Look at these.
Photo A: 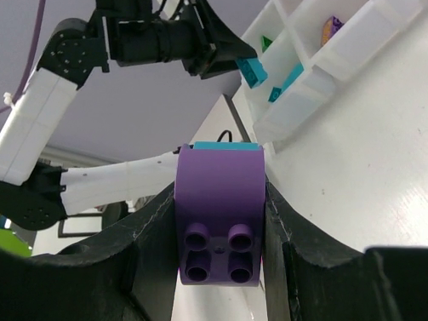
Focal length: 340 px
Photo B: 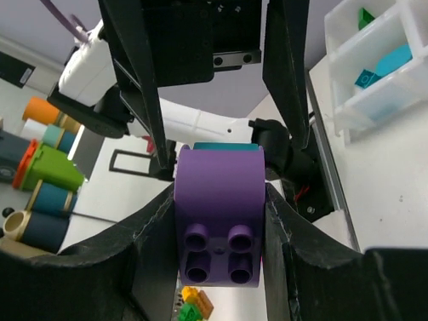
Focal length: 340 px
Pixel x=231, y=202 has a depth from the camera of 11.5 cm.
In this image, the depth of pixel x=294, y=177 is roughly 57.9 cm.
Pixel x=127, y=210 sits 246.8 cm from the camera.
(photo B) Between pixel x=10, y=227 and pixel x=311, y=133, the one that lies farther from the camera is pixel x=10, y=227.
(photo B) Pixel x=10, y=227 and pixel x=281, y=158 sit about 216.8 cm from each other.
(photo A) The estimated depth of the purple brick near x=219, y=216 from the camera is 11.8 cm.
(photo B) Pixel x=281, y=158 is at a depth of 53.4 cm.
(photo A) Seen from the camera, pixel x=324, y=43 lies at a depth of 52.1 cm.
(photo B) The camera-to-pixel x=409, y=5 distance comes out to 43.7 cm.
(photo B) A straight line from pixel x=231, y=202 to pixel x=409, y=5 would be 47.7 cm long.
